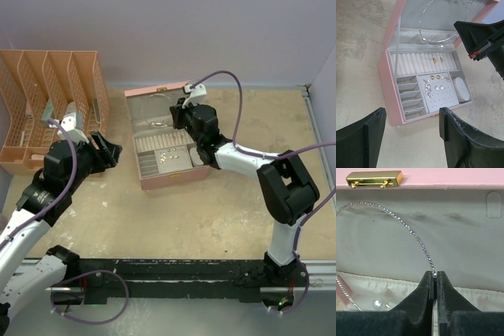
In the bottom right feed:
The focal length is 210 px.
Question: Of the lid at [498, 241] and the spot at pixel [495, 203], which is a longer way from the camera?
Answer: lid at [498, 241]

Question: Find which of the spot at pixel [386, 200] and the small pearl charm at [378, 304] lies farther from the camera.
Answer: small pearl charm at [378, 304]

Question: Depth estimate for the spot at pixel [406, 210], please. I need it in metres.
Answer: 0.143

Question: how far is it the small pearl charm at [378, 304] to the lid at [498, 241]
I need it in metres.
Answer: 0.163

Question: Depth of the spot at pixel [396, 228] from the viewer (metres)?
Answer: 0.160

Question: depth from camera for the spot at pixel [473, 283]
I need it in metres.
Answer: 0.185

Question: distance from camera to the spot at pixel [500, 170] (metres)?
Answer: 0.101

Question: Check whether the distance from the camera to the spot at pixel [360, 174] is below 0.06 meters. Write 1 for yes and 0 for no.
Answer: 0

